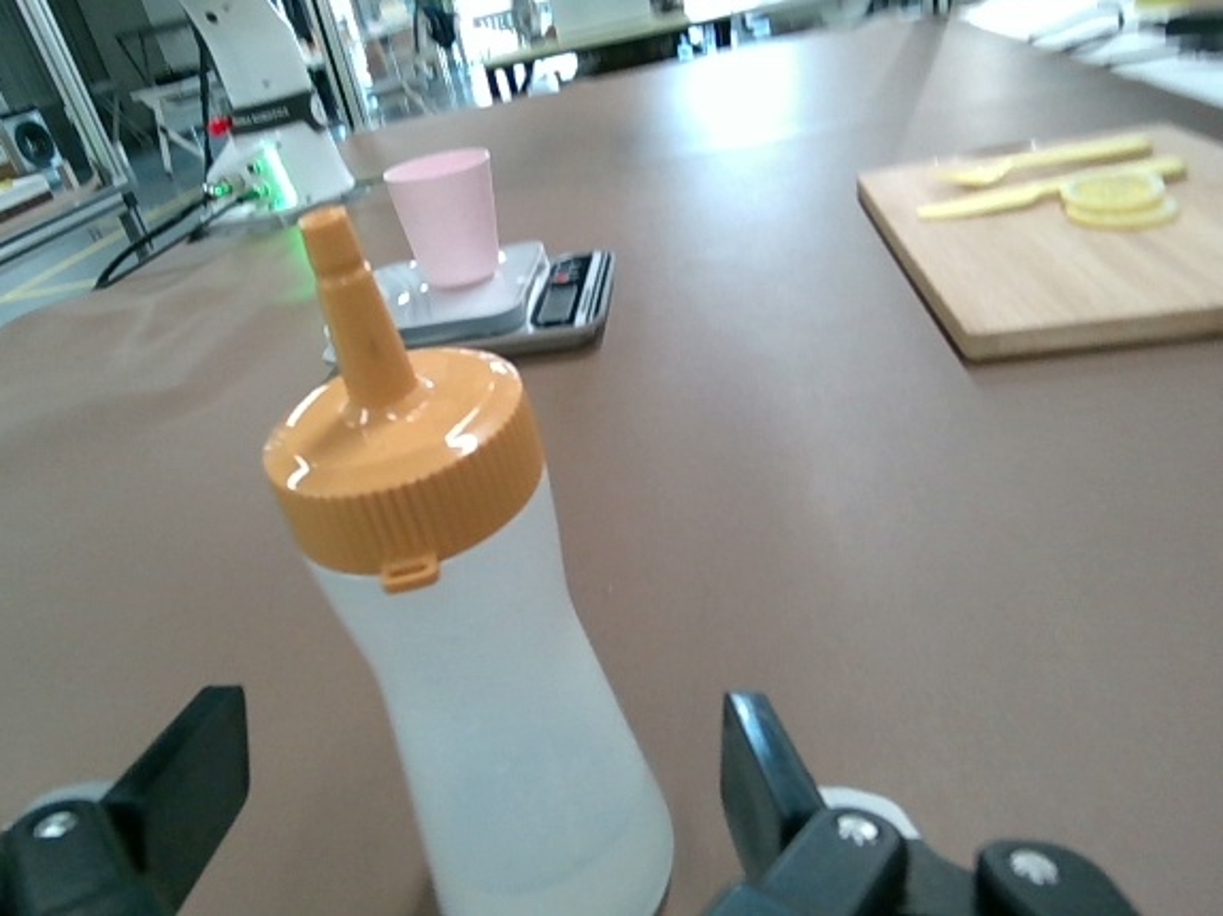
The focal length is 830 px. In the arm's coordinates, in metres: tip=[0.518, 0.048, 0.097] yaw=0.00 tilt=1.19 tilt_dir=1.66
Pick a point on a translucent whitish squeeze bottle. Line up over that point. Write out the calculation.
Translucent whitish squeeze bottle: at (405, 469)
Spot straight below the gripper: (492, 708)
Offset right in the image: about 0.000 m
Offset up in the image: about 0.003 m
Image right, in the arm's axes = (cos(yaw), sin(yaw)) = (cos(0.00), sin(0.00)) = (1.000, 0.000)
Image up, in the arm's axes = (-sin(yaw), cos(yaw)) = (0.000, 1.000)
Move = offset right * image right + offset up * image up = 0.000 * (1.000, 0.000) + 0.003 * (0.000, 1.000) = (0.000, 0.003) m
New position = tip + move = (0.518, 0.048) + (0.000, 0.003) = (0.518, 0.051) m
Length of the move = sqrt(0.000^2 + 0.003^2) = 0.003 m
Lined up already (within 0.02 m)? 0.003 < 0.02, so yes
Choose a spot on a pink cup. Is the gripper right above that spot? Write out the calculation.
Pink cup: at (444, 190)
Spot straight below the gripper: (492, 708)
Offset right in the image: about -0.052 m
Offset up in the image: about 0.438 m
Image right, in the arm's axes = (cos(yaw), sin(yaw)) = (cos(0.00), sin(0.00)) = (1.000, 0.000)
Image up, in the arm's axes = (-sin(yaw), cos(yaw)) = (0.000, 1.000)
Move = offset right * image right + offset up * image up = -0.052 * (1.000, 0.000) + 0.438 * (0.000, 1.000) = (-0.052, 0.438) m
New position = tip + move = (0.518, 0.048) + (-0.052, 0.438) = (0.466, 0.486) m
Length of the move = sqrt((-0.052)^2 + 0.438^2) = 0.441 m
Lined up (within 0.02 m)? 0.441 >= 0.02, so no
